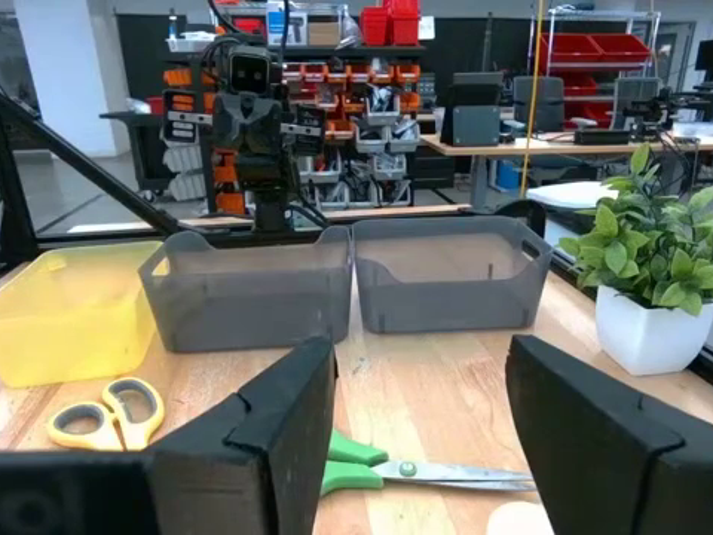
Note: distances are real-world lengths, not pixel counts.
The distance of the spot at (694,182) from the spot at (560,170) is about 0.92 m.
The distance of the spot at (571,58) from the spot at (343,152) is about 3.03 m.
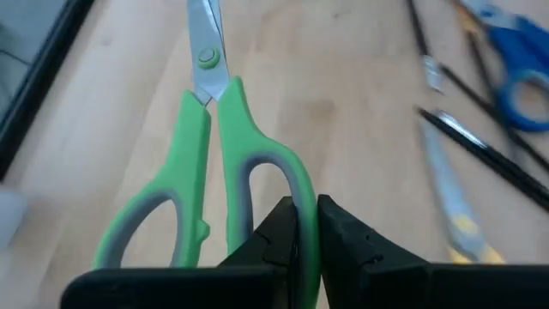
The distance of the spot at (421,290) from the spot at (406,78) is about 0.23 m.
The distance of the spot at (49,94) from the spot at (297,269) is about 0.40 m.
